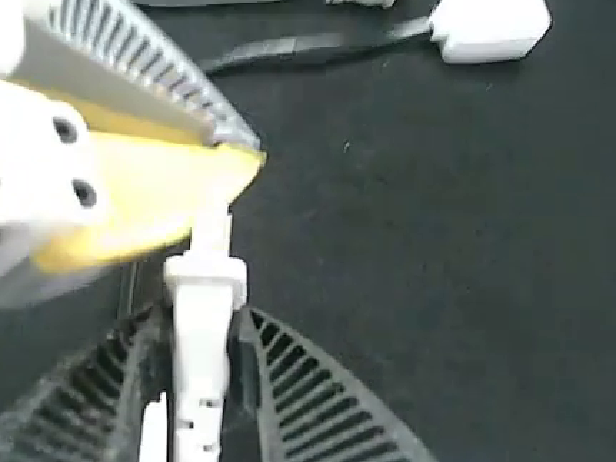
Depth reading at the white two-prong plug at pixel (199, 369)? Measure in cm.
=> 11.7
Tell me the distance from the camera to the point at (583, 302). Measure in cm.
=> 30.3
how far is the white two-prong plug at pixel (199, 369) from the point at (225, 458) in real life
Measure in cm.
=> 12.4
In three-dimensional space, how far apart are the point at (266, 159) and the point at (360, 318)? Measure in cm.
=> 7.9
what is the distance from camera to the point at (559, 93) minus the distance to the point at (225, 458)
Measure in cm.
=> 12.4
